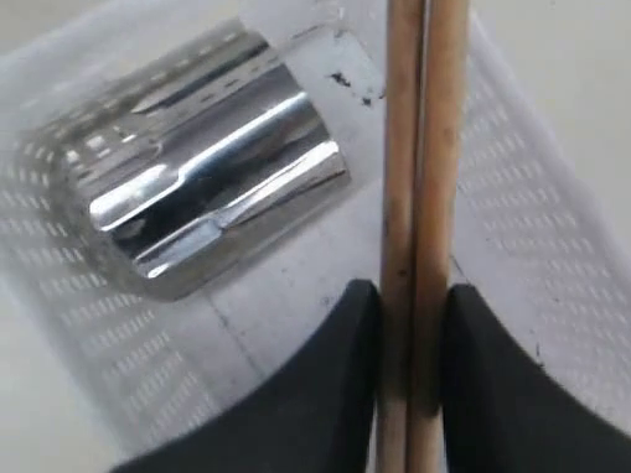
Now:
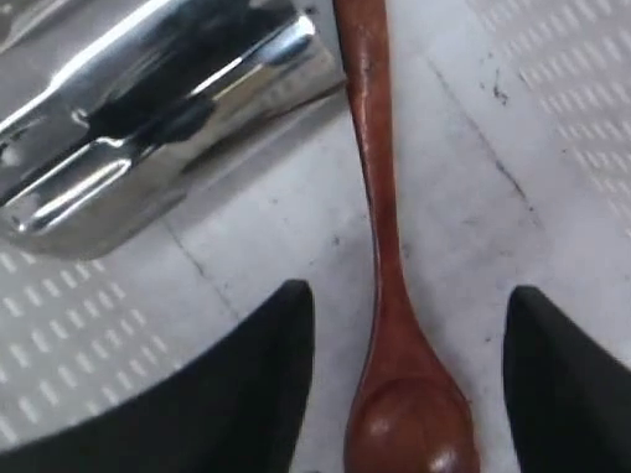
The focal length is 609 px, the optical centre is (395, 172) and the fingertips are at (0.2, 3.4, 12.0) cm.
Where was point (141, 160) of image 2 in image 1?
[228, 229]
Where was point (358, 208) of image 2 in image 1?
[342, 277]
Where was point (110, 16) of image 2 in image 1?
[219, 136]
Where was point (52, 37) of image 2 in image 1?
[182, 150]
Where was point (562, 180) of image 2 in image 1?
[488, 262]
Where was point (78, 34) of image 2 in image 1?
[199, 147]
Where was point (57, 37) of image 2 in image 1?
[185, 150]
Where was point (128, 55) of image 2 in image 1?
[229, 160]
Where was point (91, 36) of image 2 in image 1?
[207, 149]
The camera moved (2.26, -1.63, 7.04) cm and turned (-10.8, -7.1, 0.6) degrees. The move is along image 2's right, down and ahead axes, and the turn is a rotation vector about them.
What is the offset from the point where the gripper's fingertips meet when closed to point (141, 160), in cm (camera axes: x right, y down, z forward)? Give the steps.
Match in image 1: (228, 229)
Lens distortion: small
Corrected for the turn = (228, 229) rotated by (10.8, 7.1, -0.6) degrees = (307, 115)
Shift in x = 307 - 141 = 166 px
Pixels from centre = 307 - 395 = -88 px
Depth = (focal length · move right - pixels from centre · move ahead) / shift = (609 · 2.26 - (-88) · 7.04) / 166 = (1376.34 - (-619.52)) / 166 = 1995.86 / 166 = 12.0 cm
Right of the camera = (x - centre x) · depth / focal length = (141 - 395) · 12.0 / 609 = -5.0 cm
Down from the camera = (y - centre y) · depth / focal length = (160 - 172) · 12.0 / 609 = -0.2 cm
Offset = (right, down, depth) - fingertips = (-5.0, -0.2, 12.0) - (0.2, 3.4, 12.0) = (-5.2, -3.6, 0.0) cm
Would the fingertips close on that exact spot? no
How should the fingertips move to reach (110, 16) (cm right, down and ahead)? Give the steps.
Match in image 1: (219, 136)
Lens distortion: small
Corrected for the turn = (219, 136) rotated by (10.8, 7.1, -0.6) degrees = (294, 22)
Shift in x = 294 - 110 = 184 px
Pixels from centre = 294 - 395 = -101 px
Depth = (focal length · move right - pixels from centre · move ahead) / shift = (609 · 2.26 - (-101) · 7.04) / 184 = (1376.34 - (-711.04)) / 184 = 2087.38 / 184 = 11.3 cm
Right of the camera = (x - centre x) · depth / focal length = (110 - 395) · 11.3 / 609 = -5.3 cm
Down from the camera = (y - centre y) · depth / focal length = (16 - 172) · 11.3 / 609 = -2.9 cm
Offset = (right, down, depth) - fingertips = (-5.3, -2.9, 11.3) - (0.2, 3.4, 12.0) = (-5.5, -6.3, -0.7) cm
Would the fingertips close on that exact spot? no
